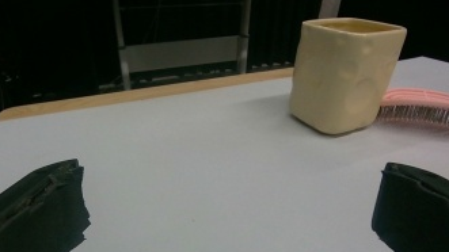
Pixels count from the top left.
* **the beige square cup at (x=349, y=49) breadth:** 0.100 meters.
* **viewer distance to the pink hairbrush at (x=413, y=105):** 0.333 meters.
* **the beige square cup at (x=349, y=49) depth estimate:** 0.278 meters.
